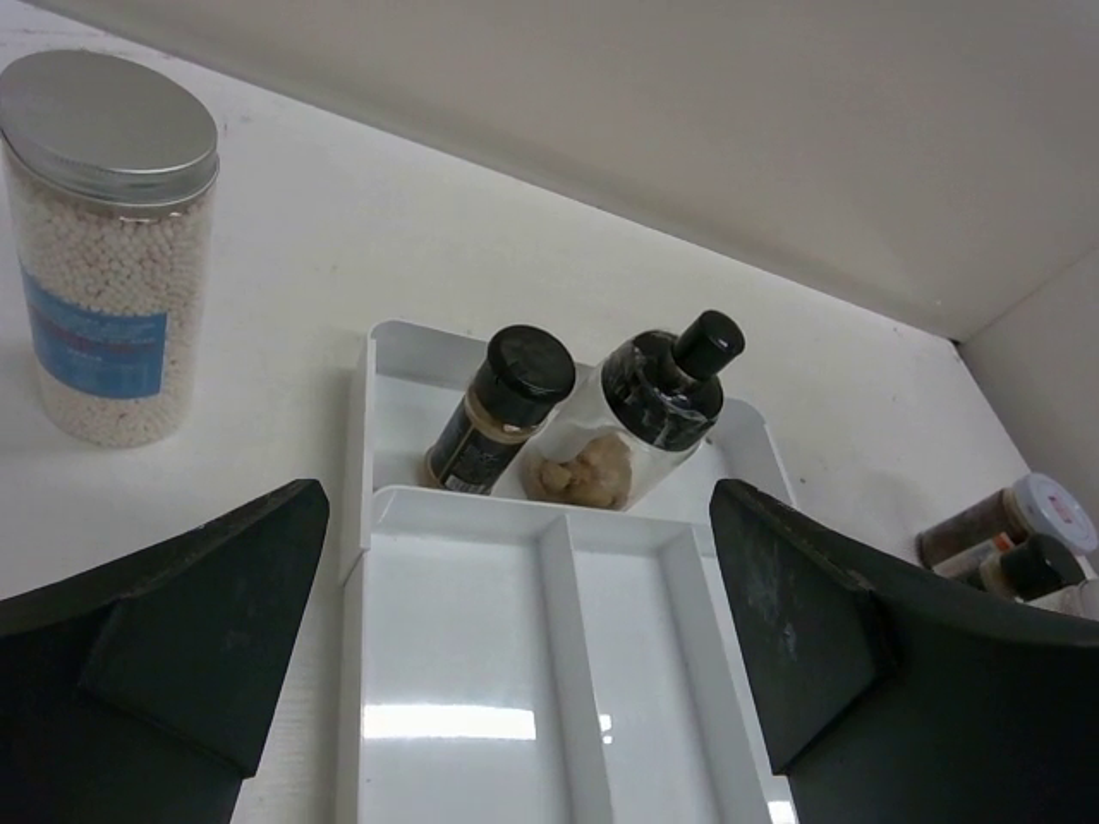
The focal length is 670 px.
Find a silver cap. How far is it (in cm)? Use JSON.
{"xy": [112, 133], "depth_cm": 19.9}
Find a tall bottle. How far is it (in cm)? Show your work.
Pixel: (646, 407)
Opposite edges: (594, 370), (684, 460)
Size in pixels = √((684 - 594)² + (460 - 370)²) = 127 px
Physical size ≈ 6.2 cm
Depth = focal length × physical size / size in pixels = 670 × 6.2 / 127 = 32.7 cm
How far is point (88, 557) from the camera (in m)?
0.265
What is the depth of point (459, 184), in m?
0.531
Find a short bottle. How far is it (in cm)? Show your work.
Pixel: (524, 376)
Opposite edges: (464, 396), (533, 435)
Size in pixels = √((533 - 464)² + (435 - 396)²) = 79 px
Physical size ≈ 3.5 cm
Depth = focal length × physical size / size in pixels = 670 × 3.5 / 79 = 29.7 cm
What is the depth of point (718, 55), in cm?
52.8
